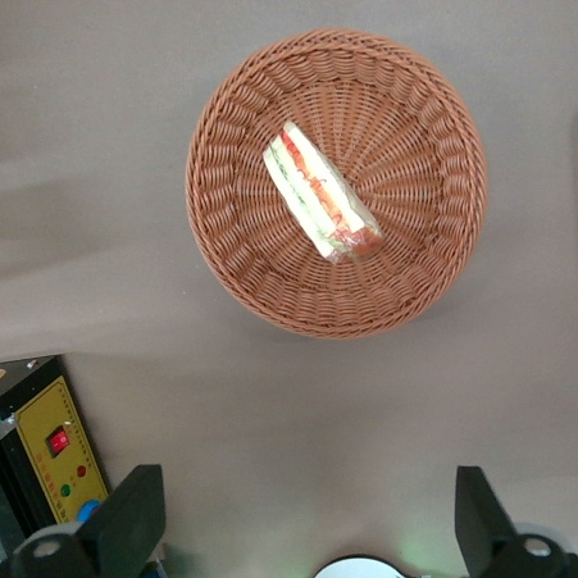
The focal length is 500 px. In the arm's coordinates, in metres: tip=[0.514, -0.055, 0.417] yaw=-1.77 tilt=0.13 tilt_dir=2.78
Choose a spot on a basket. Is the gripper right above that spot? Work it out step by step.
Basket: pixel (233, 256)
Where the gripper would land: (345, 253)
Gap right in the image ≈ -0.118 m
Gap up in the image ≈ 0.004 m
Image right, in the arm's axes = (cos(yaw), sin(yaw)) = (cos(-1.77), sin(-1.77)) = (-0.198, -0.980)
Image up, in the arm's axes = (-sin(yaw), cos(yaw)) = (0.980, -0.198)
Move = gap right × image right + gap up × image up = -0.118 × (-0.198, -0.980) + 0.004 × (0.980, -0.198) = (0.027, 0.115) m
Target = tip + move = (0.514, -0.055) + (0.027, 0.115) = (0.541, 0.060) m
Length of the move = √(0.027² + 0.115²) = 0.118 m
Lined up (within 0.02 m)? 0.118 ≥ 0.02, so no
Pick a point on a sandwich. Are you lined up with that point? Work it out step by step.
Sandwich: pixel (321, 194)
Where the gripper would land: (345, 253)
Gap right in the image ≈ -0.019 m
Gap up in the image ≈ 0.072 m
Image right, in the arm's axes = (cos(yaw), sin(yaw)) = (cos(-1.77), sin(-1.77)) = (-0.198, -0.980)
Image up, in the arm's axes = (-sin(yaw), cos(yaw)) = (0.980, -0.198)
Move = gap right × image right + gap up × image up = -0.019 × (-0.198, -0.980) + 0.072 × (0.980, -0.198) = (0.074, 0.004) m
Target = tip + move = (0.514, -0.055) + (0.074, 0.004) = (0.588, -0.051) m
Length of the move = √(0.074² + 0.004²) = 0.074 m
Lined up (within 0.02 m)? 0.074 ≥ 0.02, so no
